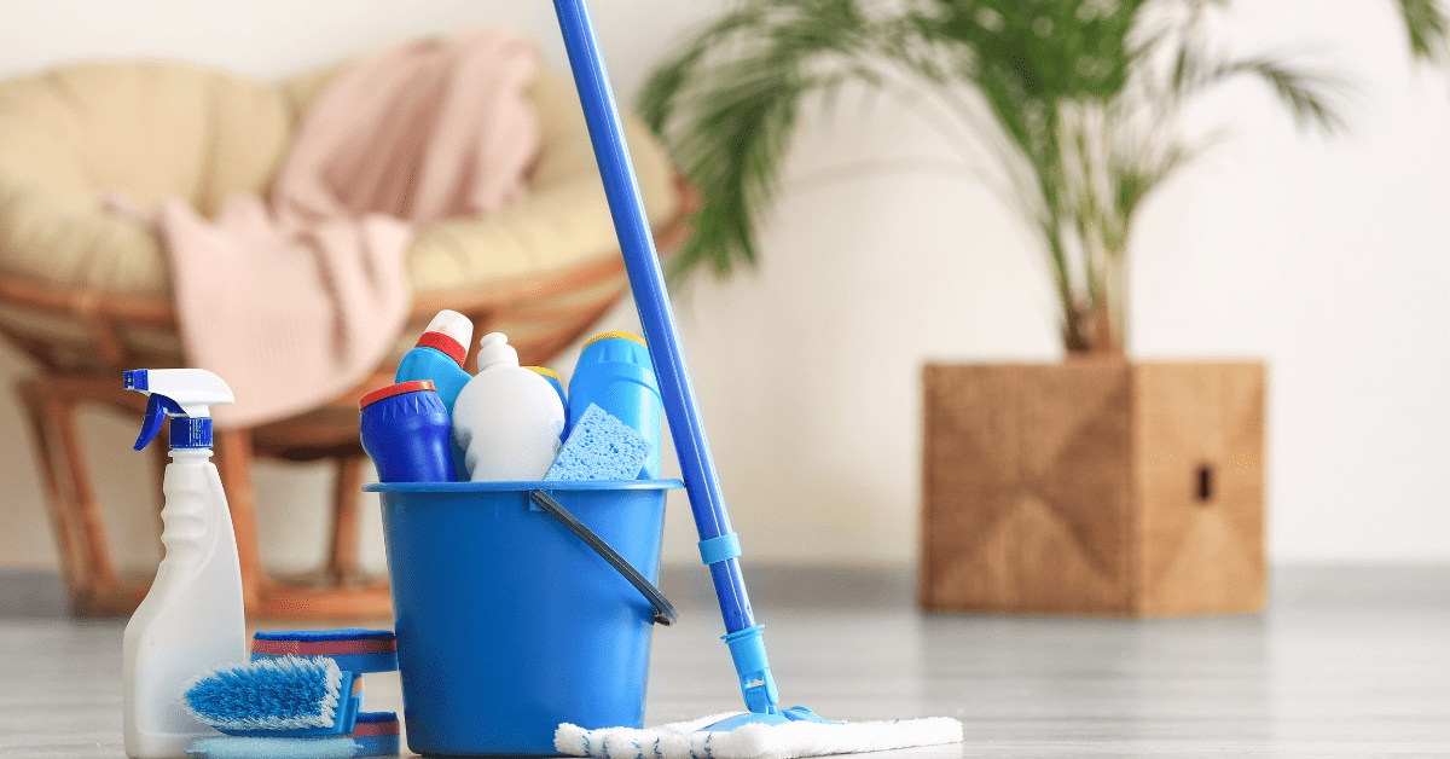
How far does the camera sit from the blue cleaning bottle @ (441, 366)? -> About 1.67 m.
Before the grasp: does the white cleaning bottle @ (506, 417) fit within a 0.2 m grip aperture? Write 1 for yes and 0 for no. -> 1
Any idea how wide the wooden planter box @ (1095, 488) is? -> About 0.38 m.
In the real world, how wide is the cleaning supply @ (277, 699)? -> About 0.06 m.
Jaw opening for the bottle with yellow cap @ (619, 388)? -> About 0.08 m.
